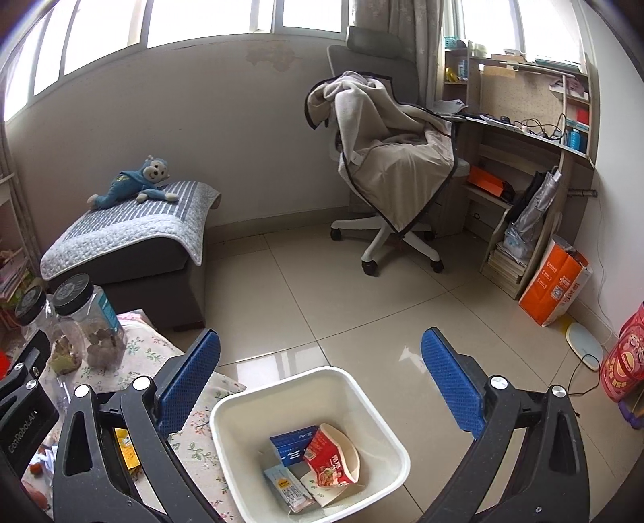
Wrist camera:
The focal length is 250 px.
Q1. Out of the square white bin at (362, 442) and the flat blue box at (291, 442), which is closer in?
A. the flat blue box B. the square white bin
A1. B. the square white bin

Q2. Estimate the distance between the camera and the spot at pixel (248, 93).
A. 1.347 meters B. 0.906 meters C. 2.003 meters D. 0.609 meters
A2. B. 0.906 meters

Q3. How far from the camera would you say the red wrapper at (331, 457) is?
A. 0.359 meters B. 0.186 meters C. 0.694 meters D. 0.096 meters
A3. A. 0.359 meters

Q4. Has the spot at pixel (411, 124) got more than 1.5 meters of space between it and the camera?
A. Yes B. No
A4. B. No

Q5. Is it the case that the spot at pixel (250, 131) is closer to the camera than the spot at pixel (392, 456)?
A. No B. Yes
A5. A. No

